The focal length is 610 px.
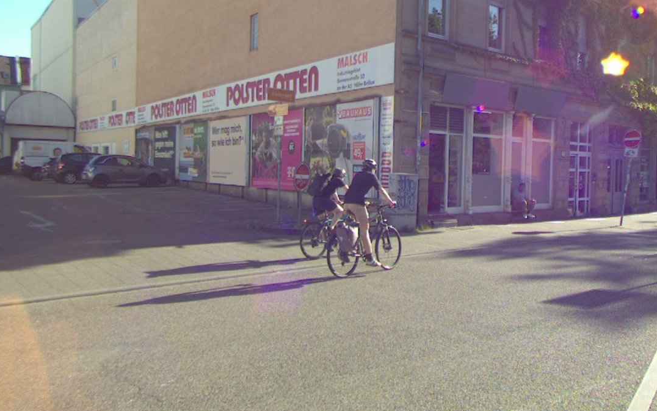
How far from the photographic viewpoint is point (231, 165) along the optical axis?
23.7 m

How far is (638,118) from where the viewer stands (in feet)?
77.5

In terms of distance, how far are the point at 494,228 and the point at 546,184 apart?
17.4 feet

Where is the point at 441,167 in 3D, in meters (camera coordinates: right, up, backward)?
(3.87, 1.25, -20.57)

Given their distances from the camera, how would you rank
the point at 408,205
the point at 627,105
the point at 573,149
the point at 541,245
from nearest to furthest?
the point at 541,245
the point at 408,205
the point at 573,149
the point at 627,105

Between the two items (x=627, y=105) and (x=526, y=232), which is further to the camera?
(x=627, y=105)

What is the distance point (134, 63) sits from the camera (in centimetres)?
3705

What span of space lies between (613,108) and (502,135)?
6.70 meters

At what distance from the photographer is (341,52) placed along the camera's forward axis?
56.6 ft

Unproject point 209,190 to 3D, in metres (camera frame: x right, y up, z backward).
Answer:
(-4.98, 0.65, -25.87)

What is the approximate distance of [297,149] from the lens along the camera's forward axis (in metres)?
19.3

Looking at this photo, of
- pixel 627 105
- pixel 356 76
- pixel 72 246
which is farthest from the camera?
pixel 627 105

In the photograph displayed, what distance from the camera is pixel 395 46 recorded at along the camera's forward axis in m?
15.2

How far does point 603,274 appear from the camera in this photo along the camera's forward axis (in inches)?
368

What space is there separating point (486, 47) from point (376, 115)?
170 inches

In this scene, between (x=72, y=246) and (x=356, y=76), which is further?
(x=356, y=76)

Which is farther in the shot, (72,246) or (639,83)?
(639,83)

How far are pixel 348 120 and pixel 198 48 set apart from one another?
12.8m

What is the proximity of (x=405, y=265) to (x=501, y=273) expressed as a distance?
1.66 meters

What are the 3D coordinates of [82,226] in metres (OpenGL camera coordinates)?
(-5.60, -0.45, -14.18)

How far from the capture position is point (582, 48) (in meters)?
21.6

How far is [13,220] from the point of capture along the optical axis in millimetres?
14834

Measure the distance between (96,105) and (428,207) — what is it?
116ft
